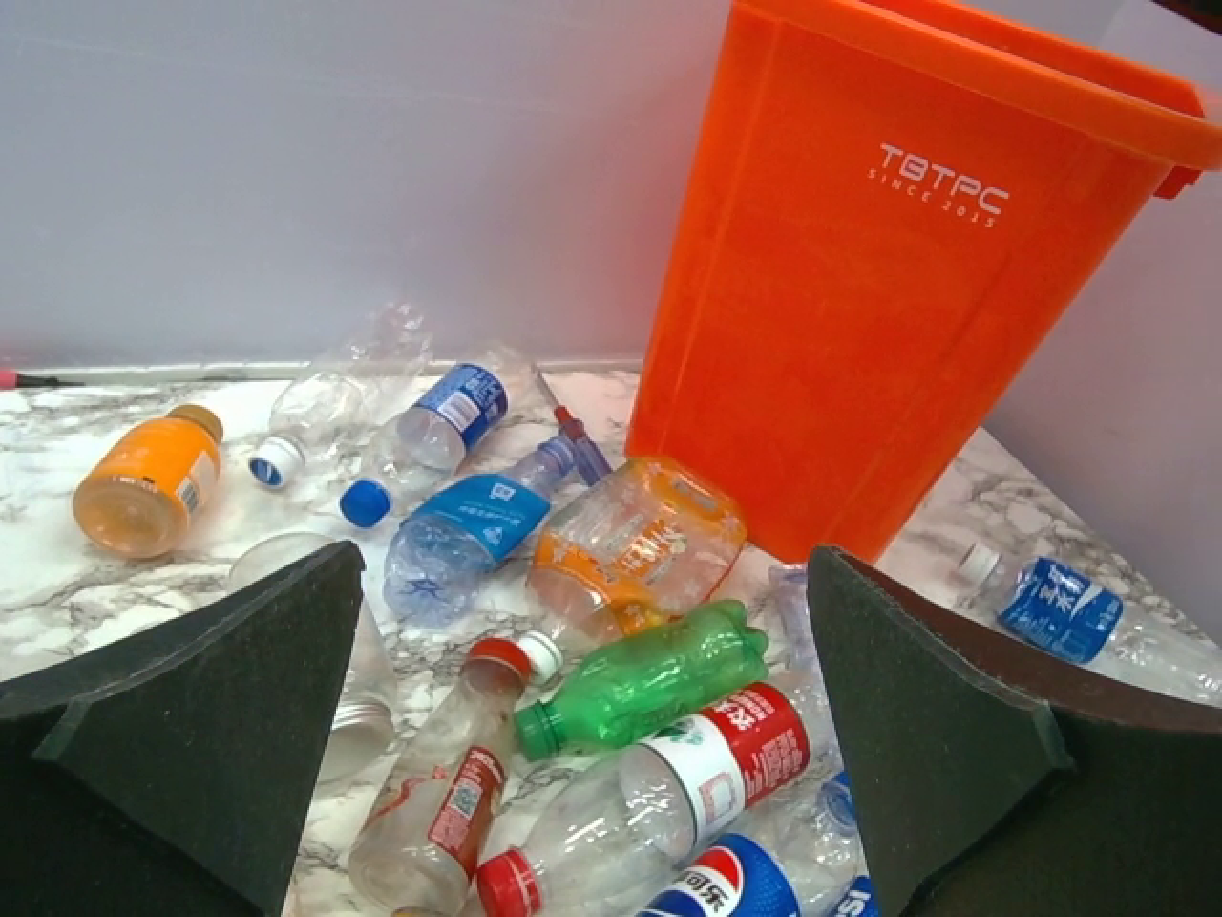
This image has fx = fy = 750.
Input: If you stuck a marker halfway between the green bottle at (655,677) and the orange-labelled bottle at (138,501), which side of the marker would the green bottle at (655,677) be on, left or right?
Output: right
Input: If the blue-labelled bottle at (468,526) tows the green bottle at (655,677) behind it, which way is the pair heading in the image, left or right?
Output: left
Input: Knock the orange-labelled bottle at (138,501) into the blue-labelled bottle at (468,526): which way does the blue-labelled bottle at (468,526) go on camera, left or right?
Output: right
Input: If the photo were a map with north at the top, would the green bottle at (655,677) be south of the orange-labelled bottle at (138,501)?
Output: yes
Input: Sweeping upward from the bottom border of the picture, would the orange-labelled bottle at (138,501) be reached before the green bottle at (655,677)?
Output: no
